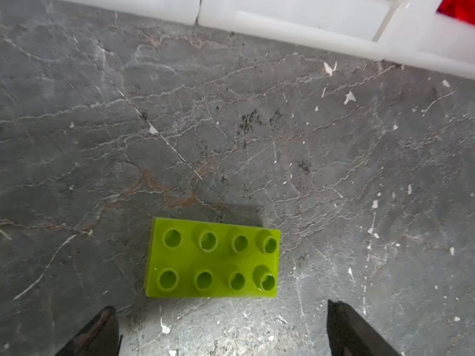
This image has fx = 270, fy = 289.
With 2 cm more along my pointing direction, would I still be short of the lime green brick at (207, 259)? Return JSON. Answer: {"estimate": true}
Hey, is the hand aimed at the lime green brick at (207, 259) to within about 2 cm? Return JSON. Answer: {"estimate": true}
